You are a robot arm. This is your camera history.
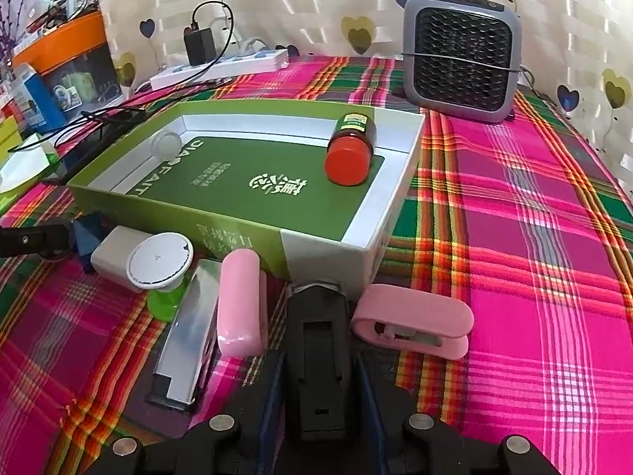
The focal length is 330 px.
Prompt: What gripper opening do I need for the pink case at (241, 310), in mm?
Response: I'd say 20 mm.

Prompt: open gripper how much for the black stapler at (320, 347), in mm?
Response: Looks like 24 mm.

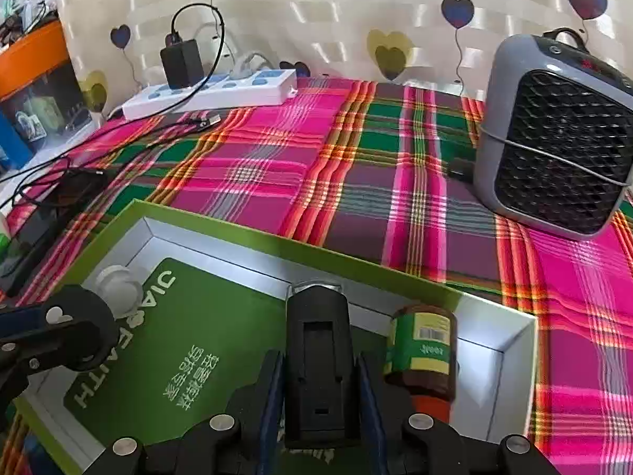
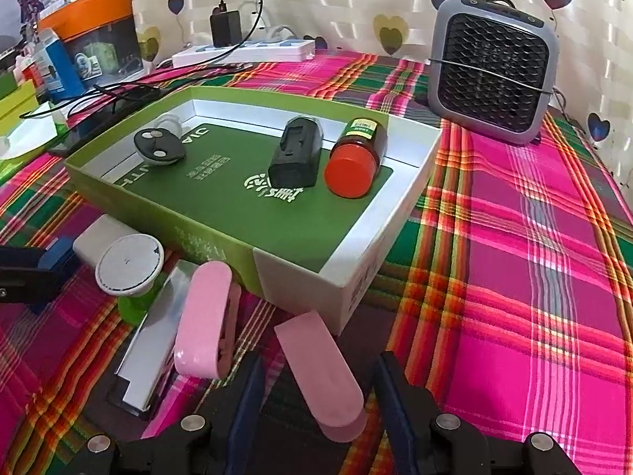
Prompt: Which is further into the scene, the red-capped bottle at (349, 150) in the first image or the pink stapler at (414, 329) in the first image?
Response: The more distant is the red-capped bottle.

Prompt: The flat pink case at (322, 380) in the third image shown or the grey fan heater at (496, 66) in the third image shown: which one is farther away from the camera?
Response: The grey fan heater is the farther one.

